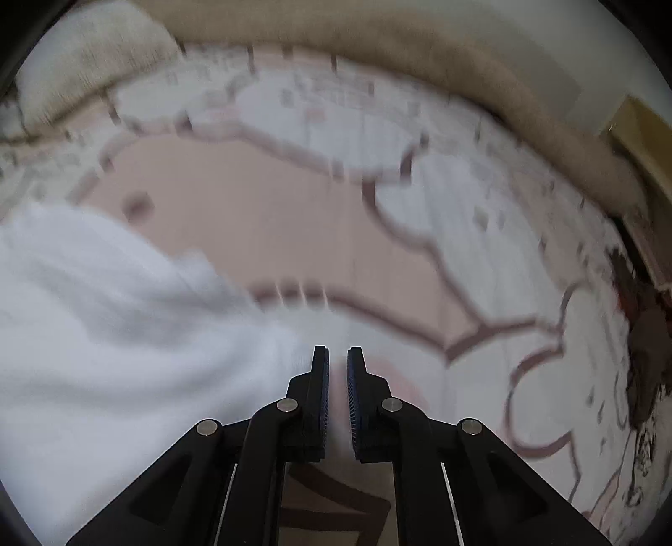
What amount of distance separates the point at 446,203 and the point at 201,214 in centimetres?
21.6

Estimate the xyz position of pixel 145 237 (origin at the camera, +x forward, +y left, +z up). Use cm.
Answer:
(13.5, 12.9, 3.4)

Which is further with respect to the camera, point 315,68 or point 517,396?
point 315,68

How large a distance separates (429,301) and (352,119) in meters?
0.248

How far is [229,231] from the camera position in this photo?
0.507 feet

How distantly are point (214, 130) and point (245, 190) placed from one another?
0.346ft

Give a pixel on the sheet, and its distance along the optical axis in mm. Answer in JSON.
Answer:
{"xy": [273, 235], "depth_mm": 162}

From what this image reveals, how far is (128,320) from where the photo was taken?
4.32 inches

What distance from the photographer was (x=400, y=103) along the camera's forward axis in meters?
0.355

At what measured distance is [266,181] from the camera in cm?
18.4

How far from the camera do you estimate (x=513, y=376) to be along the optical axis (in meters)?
0.155

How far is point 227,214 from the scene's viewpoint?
6.31 inches

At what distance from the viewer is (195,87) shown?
249 millimetres

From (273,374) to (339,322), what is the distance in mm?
47

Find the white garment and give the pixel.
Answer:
[105, 336]

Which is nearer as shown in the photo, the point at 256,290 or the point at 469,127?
the point at 256,290

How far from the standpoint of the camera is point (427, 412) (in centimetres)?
13.0

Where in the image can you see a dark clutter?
[647,357]

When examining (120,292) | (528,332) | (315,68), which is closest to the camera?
(120,292)

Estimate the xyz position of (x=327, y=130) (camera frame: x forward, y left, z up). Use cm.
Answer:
(24.4, 1.2, 17.0)
